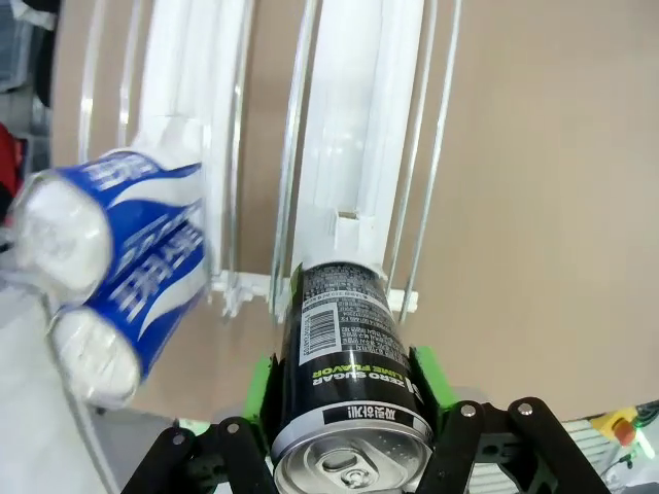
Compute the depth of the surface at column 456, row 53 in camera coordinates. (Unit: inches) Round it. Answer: 9 in
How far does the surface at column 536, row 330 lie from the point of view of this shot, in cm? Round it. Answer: 30 cm
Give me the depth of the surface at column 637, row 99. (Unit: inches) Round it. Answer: 9 in
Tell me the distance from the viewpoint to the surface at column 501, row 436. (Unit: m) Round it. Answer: 0.09 m
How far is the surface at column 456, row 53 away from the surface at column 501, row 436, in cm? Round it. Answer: 23 cm
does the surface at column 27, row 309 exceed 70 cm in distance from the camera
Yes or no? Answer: Yes
